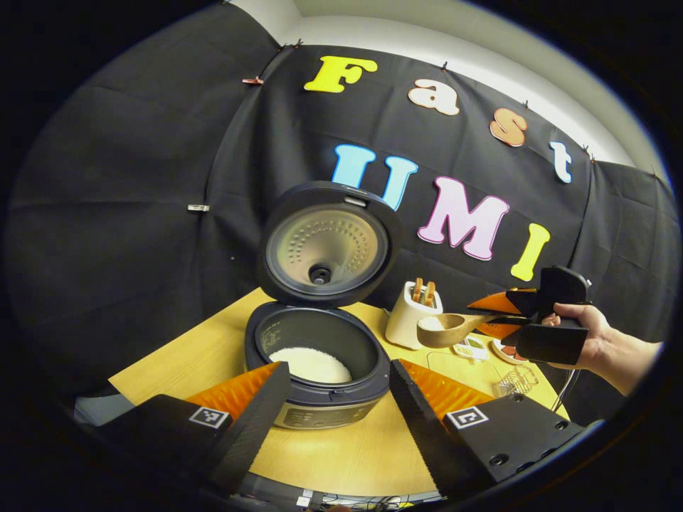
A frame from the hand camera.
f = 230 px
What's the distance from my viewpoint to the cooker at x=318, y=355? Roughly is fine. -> 0.43 m
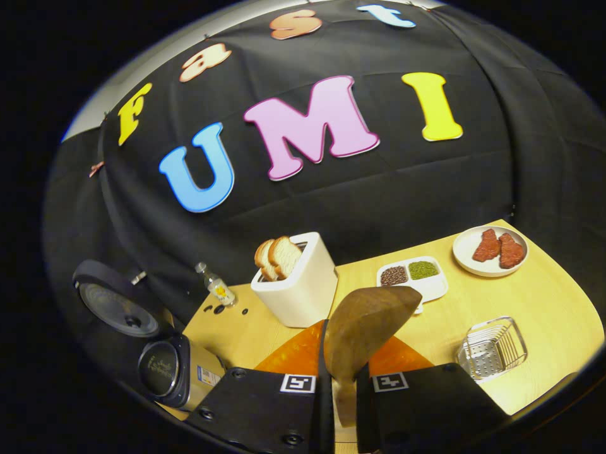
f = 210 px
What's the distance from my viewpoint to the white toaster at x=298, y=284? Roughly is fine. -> 0.37 m
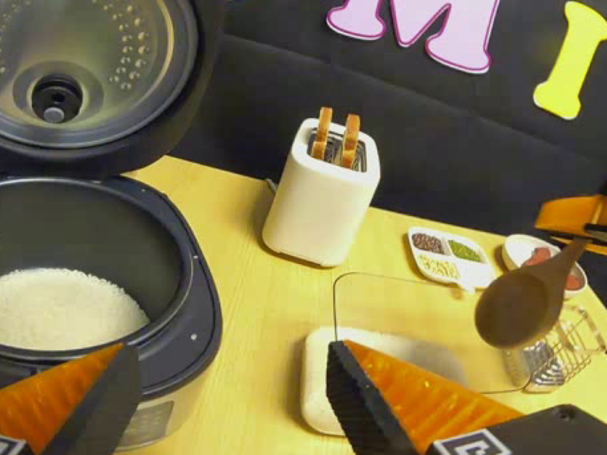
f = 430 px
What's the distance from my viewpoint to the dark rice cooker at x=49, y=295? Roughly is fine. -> 0.33 m
